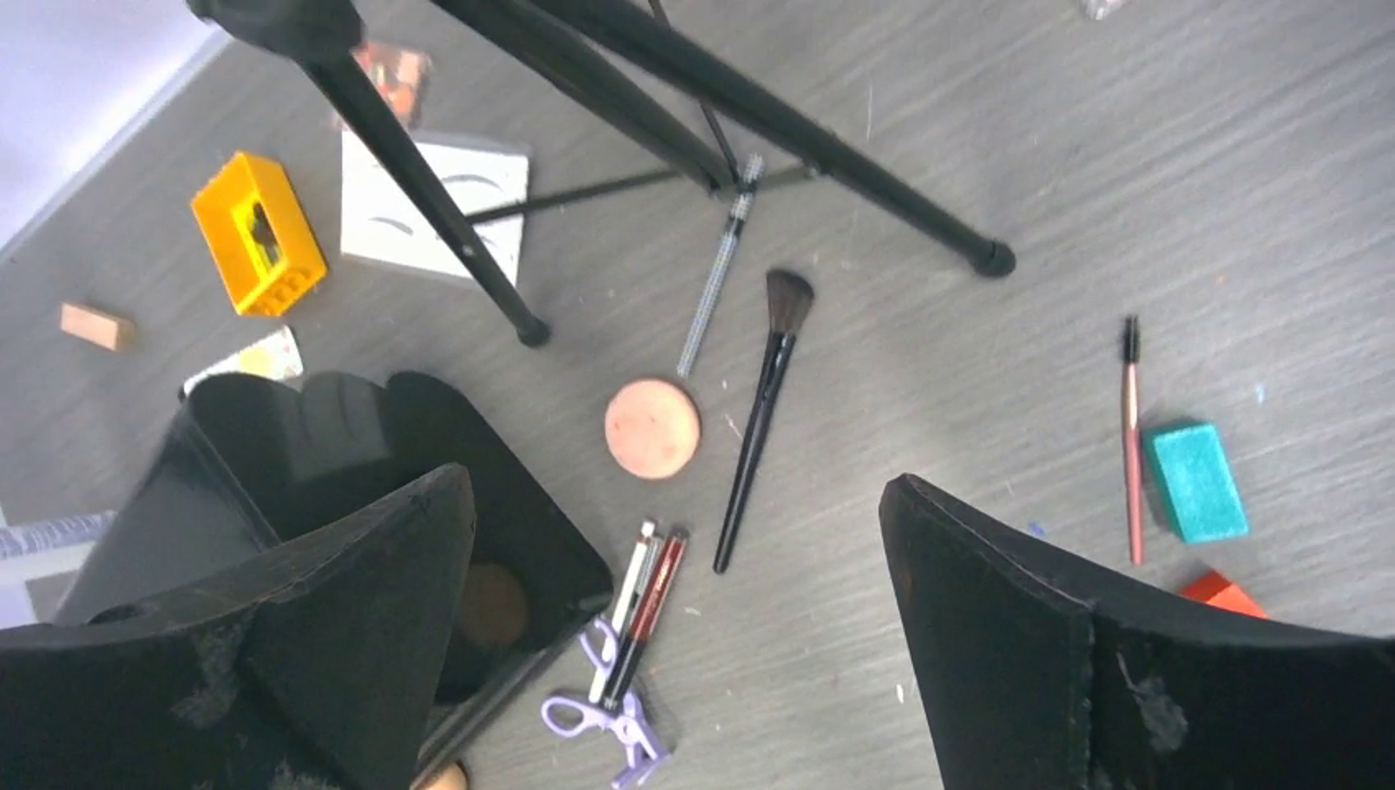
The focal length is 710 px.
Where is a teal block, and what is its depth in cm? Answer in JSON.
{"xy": [1183, 451], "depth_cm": 31.0}
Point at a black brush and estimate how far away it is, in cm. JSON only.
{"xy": [787, 287], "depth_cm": 38.8}
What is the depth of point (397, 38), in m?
0.486
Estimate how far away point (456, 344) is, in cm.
48.1
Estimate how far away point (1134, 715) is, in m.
0.066
